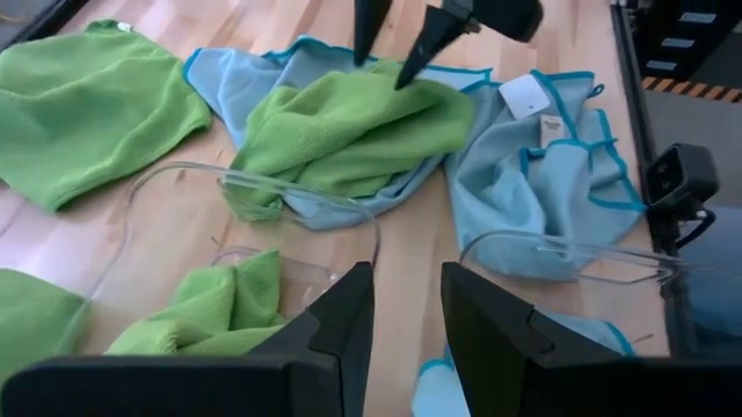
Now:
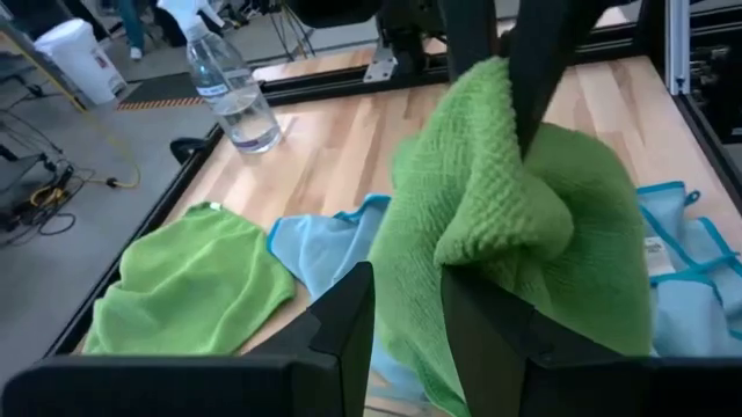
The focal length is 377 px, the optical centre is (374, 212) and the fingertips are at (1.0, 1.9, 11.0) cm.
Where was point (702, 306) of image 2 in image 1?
[576, 167]
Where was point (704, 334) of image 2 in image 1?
[569, 188]
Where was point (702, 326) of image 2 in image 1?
[570, 182]
